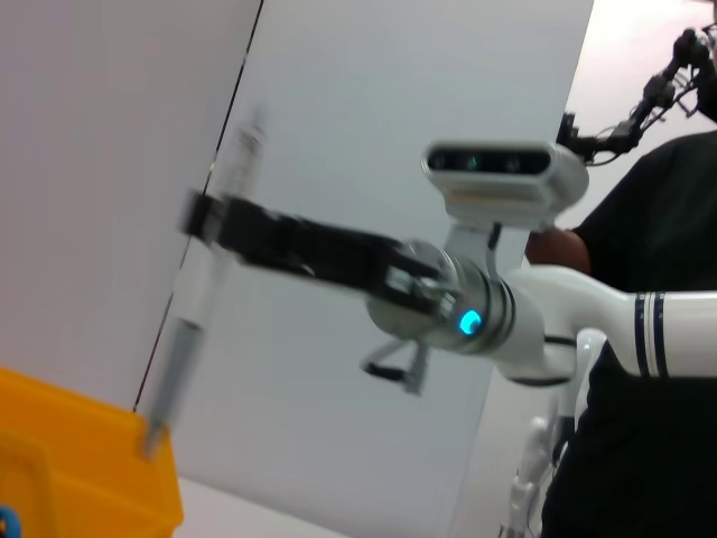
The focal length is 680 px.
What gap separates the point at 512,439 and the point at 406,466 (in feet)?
5.48

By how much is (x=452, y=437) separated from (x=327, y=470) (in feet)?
0.49

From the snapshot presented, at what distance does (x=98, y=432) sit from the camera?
0.52 m

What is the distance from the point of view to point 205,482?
0.82 meters

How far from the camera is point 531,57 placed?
2.665 ft

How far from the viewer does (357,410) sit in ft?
2.62

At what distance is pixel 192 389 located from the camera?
83.5cm

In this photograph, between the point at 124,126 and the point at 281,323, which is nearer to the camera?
the point at 124,126

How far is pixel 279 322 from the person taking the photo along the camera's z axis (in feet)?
2.71

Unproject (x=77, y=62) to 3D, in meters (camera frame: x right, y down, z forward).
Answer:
(-0.226, -0.174, 0.571)

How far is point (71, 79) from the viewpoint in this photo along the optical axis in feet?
1.87

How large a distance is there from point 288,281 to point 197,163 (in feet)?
0.58

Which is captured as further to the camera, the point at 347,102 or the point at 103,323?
the point at 347,102

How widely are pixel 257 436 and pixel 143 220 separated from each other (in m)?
0.29

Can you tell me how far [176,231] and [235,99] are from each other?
7.25 inches

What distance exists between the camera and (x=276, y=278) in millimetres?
830

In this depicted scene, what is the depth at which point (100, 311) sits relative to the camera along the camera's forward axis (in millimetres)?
709

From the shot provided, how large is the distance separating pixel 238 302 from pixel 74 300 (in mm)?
215

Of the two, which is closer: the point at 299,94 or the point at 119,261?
the point at 119,261

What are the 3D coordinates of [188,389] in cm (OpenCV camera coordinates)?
(-19.8, 14.4, 83.6)

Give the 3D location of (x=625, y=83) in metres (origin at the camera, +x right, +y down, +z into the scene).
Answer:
(1.001, -0.687, 2.512)
